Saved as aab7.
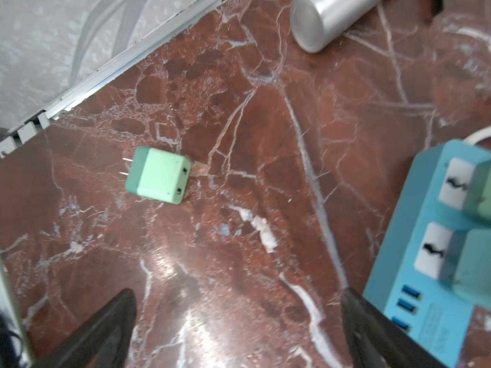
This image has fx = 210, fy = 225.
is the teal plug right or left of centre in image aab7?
Left.
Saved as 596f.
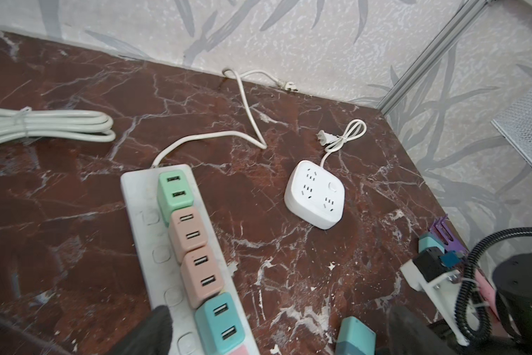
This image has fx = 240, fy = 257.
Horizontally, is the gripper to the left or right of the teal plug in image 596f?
Left.
